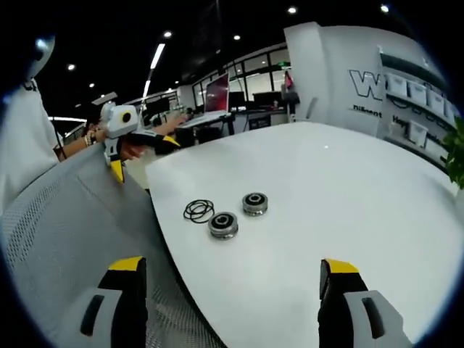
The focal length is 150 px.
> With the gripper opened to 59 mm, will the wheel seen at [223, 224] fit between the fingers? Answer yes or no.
Yes
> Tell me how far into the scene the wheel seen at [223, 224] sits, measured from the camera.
Depth: 20.1 cm.
